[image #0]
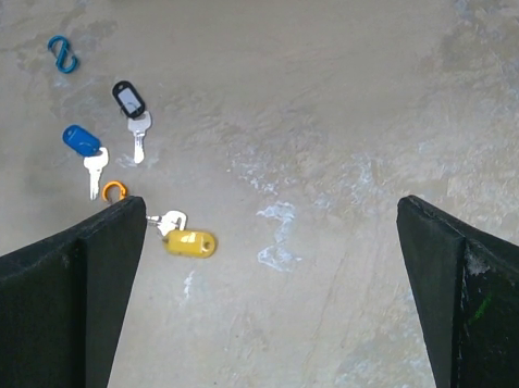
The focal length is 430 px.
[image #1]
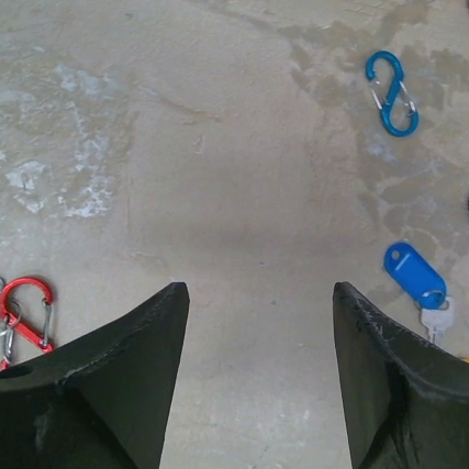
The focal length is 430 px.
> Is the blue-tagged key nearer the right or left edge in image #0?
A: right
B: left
B: left
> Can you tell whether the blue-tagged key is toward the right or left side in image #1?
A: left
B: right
B: right
